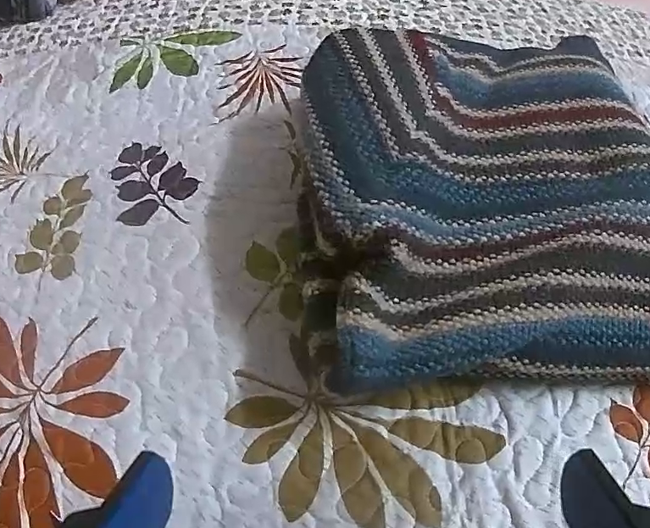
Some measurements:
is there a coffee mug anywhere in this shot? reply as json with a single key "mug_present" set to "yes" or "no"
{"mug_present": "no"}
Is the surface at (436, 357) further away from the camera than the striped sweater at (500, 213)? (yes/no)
No.
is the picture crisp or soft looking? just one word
soft
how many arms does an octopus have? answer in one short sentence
an octopus has eight arms.
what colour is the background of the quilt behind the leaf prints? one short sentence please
the quilt's background is white.
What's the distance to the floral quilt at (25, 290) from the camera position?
12.2 in.
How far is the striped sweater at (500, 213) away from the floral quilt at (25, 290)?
12.0 in.
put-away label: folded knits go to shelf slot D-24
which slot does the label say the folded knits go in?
shelf slot D-24
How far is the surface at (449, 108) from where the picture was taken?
12.0 in.
